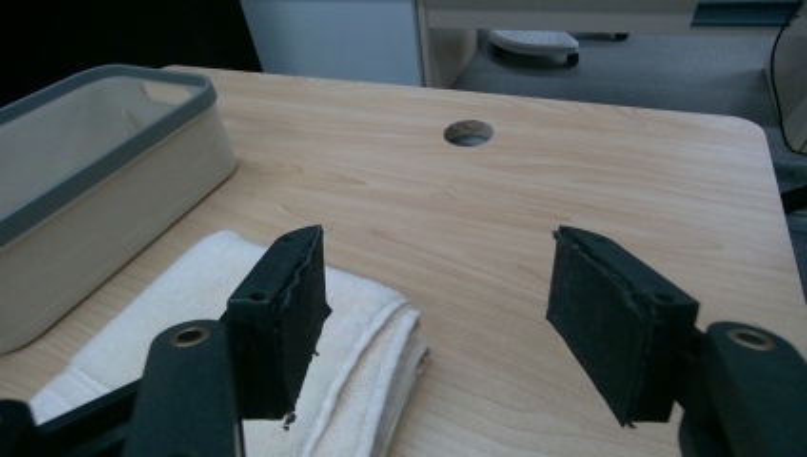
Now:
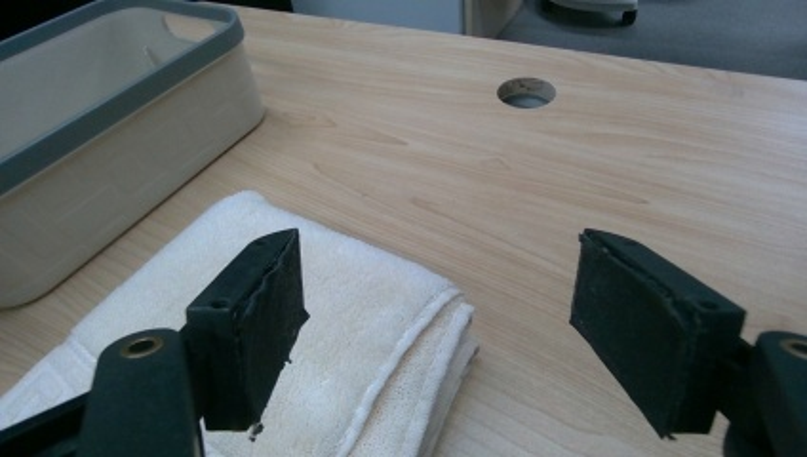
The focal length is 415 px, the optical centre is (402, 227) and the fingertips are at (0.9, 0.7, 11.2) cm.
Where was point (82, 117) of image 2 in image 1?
[75, 176]
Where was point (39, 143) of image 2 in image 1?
[36, 201]
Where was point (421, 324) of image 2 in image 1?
[375, 328]
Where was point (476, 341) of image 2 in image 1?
[427, 344]
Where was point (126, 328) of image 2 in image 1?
[122, 352]
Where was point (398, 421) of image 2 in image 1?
[359, 408]
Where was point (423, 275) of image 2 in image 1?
[377, 288]
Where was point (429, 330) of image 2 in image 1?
[382, 332]
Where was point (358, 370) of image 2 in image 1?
[324, 369]
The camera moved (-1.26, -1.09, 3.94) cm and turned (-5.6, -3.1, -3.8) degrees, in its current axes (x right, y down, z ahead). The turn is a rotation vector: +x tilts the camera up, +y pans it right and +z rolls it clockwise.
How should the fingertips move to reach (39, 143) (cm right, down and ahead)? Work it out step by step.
Match in image 1: (36, 201)
Lens distortion: small
Corrected for the turn = (36, 201) rotated by (5.6, 3.1, 3.8) degrees = (73, 139)
Disparity in x = 73 - 39 = 34 px
Pixels from centre = 73 - 402 = -329 px
Depth = (focal length * move right - pixels from centre * move ahead) / disparity = (415 * (-1.26) - (-329) * 3.94) / 34 = (-522.9 - (-1296.26)) / 34 = 773.36 / 34 = 22.7 cm
Right of the camera ~ -20.1 cm
Down from the camera ~ -4.7 cm
From the fingertips = (right, down, depth) - fingertips = (-20.1, -4.7, 22.7) - (0.9, 0.7, 11.2) = (-21.0, -5.4, 11.5) cm
If I closed now, would that point be between the fingertips? no
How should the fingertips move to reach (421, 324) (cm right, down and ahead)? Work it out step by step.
Match in image 1: (375, 328)
Lens distortion: small
Corrected for the turn = (375, 328) rotated by (5.6, 3.1, 3.8) degrees = (393, 285)
Disparity in y = 285 - 324 = -39 px
Pixels from centre = 285 - 227 = 58 px
Depth = (focal length * move down - pixels from centre * move ahead) / disparity = (415 * (-1.09) - 58 * 3.94) / (-39) = (-452.35 - 228.52) / (-39) = -680.87 / (-39) = 17.5 cm
Right of the camera = (x - centre x) * depth / focal length = (421 - 402) * 17.5 / 415 = 0.8 cm
Down from the camera = (y - centre y) * depth / focal length = (324 - 227) * 17.5 / 415 = 4.1 cm
From the fingertips = (right, down, depth) - fingertips = (0.8, 4.1, 17.5) - (0.9, 0.7, 11.2) = (-0.1, 3.4, 6.3) cm
If I closed now, would that point be between the fingertips? no
